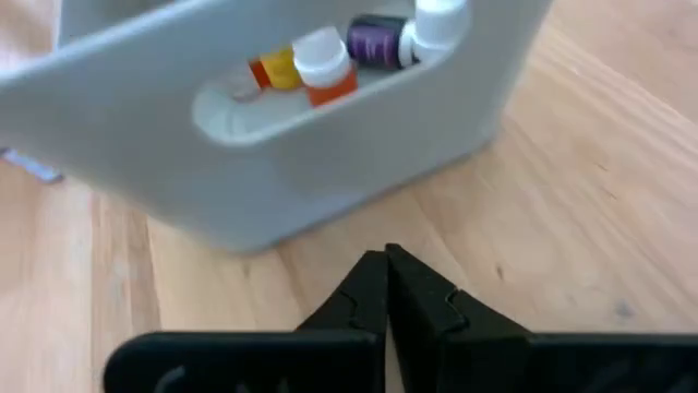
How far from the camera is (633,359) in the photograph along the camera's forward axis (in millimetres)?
36

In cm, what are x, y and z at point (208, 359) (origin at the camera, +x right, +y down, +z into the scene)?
(-1.5, 1.7, 3.6)

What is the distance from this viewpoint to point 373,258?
3.74 inches

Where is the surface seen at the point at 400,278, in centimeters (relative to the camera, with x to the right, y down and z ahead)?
(1.2, 1.9, 8.4)

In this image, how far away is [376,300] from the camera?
0.231 ft

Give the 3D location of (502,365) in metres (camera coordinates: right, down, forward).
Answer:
(0.017, 0.019, 0.040)

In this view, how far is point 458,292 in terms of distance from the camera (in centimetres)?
7.5

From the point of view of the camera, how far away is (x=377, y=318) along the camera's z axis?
6.4 centimetres

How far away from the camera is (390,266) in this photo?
0.299 feet

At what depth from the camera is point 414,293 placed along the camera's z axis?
0.07 metres

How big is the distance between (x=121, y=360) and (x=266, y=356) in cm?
1.5

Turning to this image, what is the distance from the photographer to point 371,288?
0.08 m

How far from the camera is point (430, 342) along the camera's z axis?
6.4 centimetres
